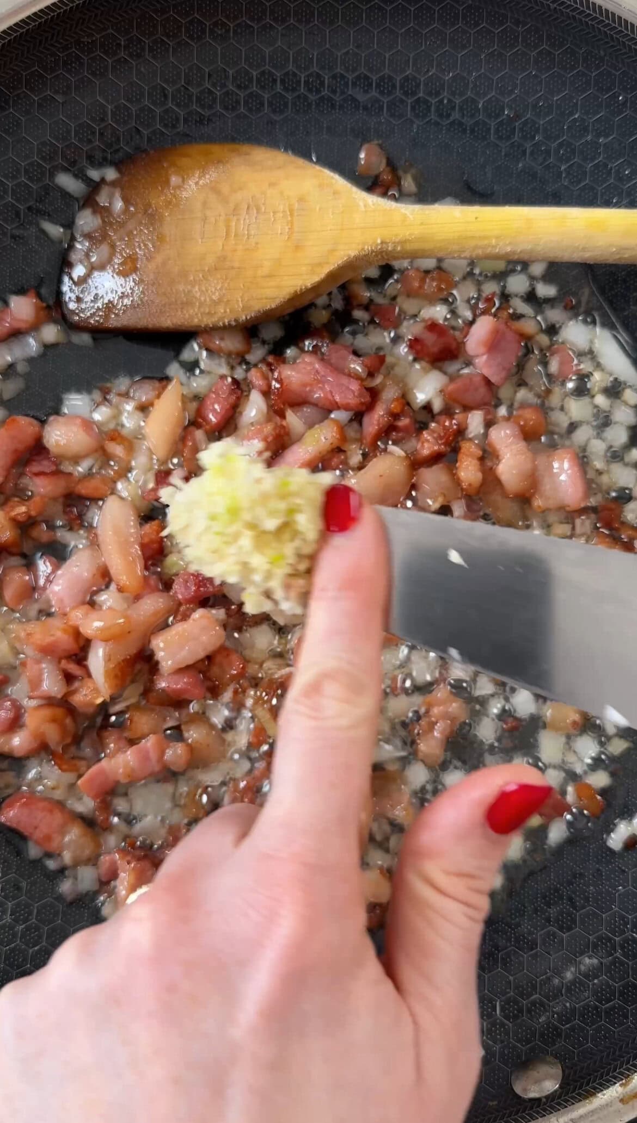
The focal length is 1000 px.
(1) Measure the width of the minced garlic from the image. Use centimetres. A rough figure will do. Number only.
Solution: 3
(2) How far does the minced garlic lie from the point of view of this shot in centimetres? A rough figure will do. Number only.
Solution: 19
